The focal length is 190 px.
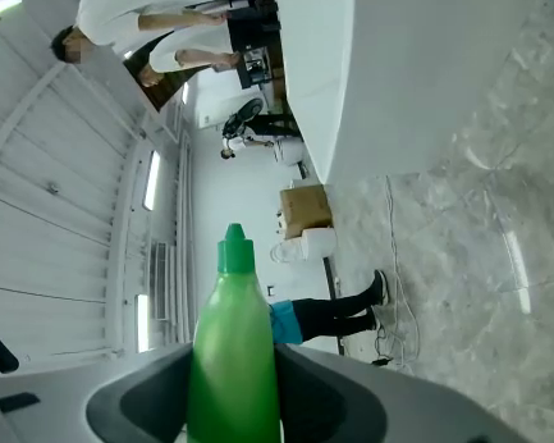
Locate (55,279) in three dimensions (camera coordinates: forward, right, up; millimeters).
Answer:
(1037, -2072, -484)

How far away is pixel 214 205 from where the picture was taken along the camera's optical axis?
3921mm

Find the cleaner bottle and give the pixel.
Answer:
[233, 345]

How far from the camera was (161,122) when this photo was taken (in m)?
3.510

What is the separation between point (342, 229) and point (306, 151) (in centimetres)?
186.9

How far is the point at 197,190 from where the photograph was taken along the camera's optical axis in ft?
13.617

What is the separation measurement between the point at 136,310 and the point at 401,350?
2.742 metres

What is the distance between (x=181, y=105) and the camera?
4.582m

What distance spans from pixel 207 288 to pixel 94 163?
274.3 centimetres

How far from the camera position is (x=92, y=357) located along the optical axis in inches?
45.13

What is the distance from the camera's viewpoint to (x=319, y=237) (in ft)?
8.979

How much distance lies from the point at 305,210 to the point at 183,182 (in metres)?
2.667

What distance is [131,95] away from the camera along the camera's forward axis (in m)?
2.714

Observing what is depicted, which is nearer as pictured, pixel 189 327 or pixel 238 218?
pixel 189 327

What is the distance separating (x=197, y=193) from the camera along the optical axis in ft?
13.456

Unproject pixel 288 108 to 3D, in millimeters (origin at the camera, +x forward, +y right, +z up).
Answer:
(3558, 279, 2158)

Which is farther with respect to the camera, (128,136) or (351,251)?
(128,136)

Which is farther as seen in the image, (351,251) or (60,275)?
(351,251)
